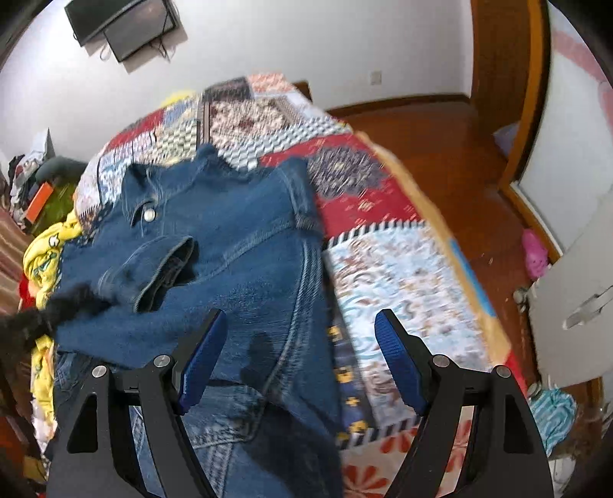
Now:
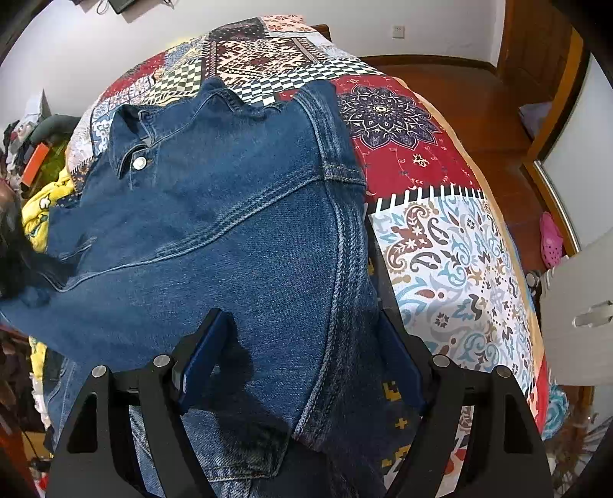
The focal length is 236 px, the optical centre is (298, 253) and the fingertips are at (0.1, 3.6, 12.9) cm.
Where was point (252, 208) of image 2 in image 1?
[240, 249]
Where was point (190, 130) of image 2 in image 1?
[190, 189]
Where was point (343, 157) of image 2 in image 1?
[309, 212]
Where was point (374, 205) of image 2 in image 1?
[327, 243]
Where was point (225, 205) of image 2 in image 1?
[219, 248]
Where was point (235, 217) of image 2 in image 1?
[226, 257]
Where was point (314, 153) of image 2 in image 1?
[289, 210]
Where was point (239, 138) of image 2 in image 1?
[229, 196]
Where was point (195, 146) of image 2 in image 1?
[194, 202]
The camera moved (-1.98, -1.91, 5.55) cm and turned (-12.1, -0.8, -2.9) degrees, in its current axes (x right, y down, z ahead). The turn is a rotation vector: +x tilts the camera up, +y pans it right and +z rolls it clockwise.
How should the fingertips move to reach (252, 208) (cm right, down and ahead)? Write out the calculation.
Same point in image 1: (240, 249)
Lens distortion: too large to triangulate
Depth by eye ≈ 14.1 cm
Right of the camera = (x - centre x) * depth / focal length = (252 - 298) * 14.1 / 236 = -2.7 cm
Down from the camera = (y - centre y) * depth / focal length = (208 - 253) * 14.1 / 236 = -2.7 cm
From the fingertips = (right, down, depth) - fingertips = (-2.7, -2.7, 14.1) - (0.1, 3.6, 12.9) = (-2.8, -6.3, 1.2) cm
Between the fingers? no
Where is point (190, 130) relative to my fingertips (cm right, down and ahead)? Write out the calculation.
Same point in image 1: (190, 189)
Lens distortion: too large to triangulate
Depth by eye ≈ 21.0 cm
Right of the camera ≈ -11.6 cm
Down from the camera ≈ -13.2 cm
From the fingertips = (right, down, depth) - fingertips = (-11.6, -13.2, 21.0) - (0.1, 3.6, 12.9) = (-11.7, -16.8, 8.1) cm
Between the fingers? no
